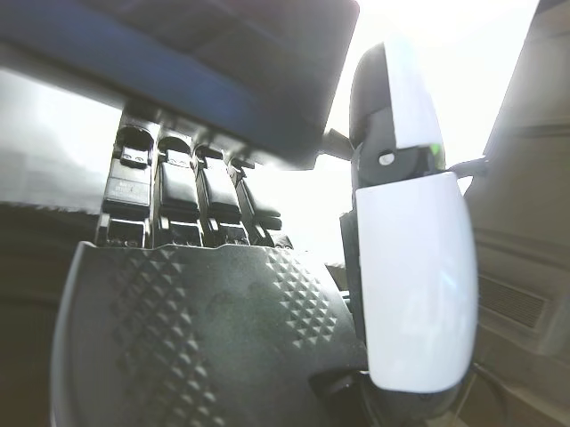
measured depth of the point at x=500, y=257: 162.0 cm
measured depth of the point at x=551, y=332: 148.0 cm
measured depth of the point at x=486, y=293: 168.5 cm
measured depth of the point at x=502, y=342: 165.5 cm
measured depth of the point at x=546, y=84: 137.0 cm
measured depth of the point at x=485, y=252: 167.2 cm
